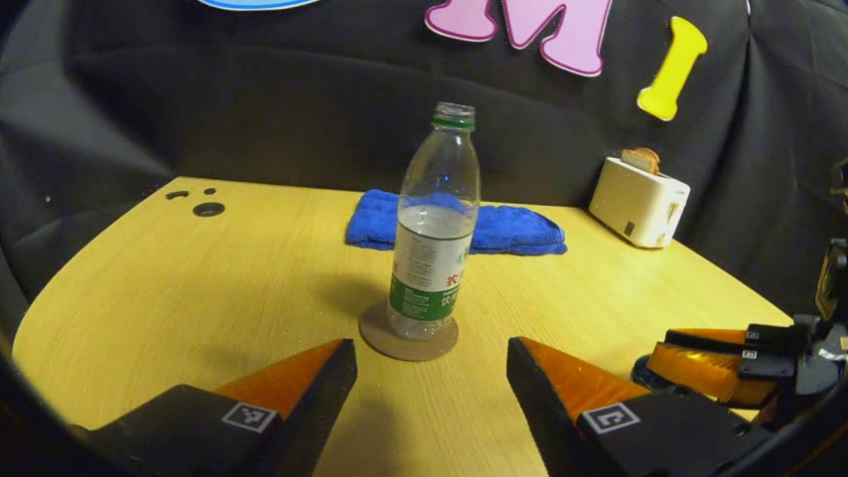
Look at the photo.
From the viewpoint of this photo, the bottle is 18.8 centimetres away.
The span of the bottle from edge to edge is 4.9 centimetres.
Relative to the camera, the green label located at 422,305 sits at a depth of 21.6 centimetres.
